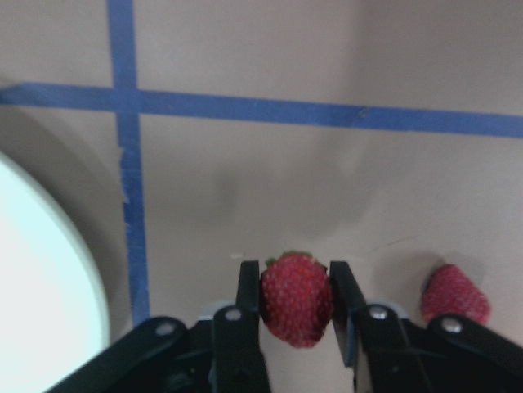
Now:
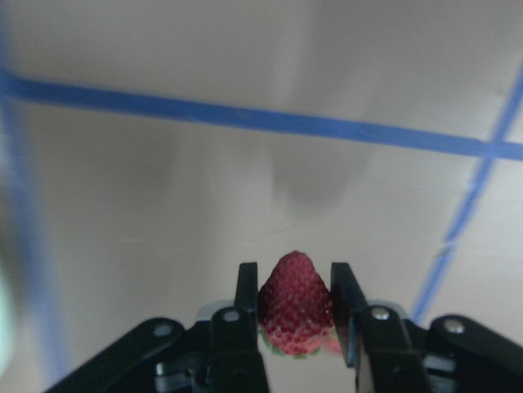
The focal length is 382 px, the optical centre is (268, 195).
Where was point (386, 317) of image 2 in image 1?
on the gripper
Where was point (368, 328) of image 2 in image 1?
on the gripper
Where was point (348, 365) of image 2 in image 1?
on the gripper
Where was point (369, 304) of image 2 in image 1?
on the gripper
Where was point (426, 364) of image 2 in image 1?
on the gripper
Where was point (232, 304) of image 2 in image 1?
on the gripper
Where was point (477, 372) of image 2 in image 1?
on the gripper
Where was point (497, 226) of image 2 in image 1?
out of view
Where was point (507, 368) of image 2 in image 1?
on the gripper
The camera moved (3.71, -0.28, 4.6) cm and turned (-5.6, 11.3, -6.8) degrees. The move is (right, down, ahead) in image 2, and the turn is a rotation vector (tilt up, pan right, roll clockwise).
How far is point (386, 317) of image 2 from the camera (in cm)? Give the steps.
In image 1: it moves with the camera, so can't triangulate
Estimated depth ~ 10.9 cm
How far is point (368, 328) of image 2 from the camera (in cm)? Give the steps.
In image 1: it moves with the camera, so can't triangulate
Estimated depth ~ 10.5 cm
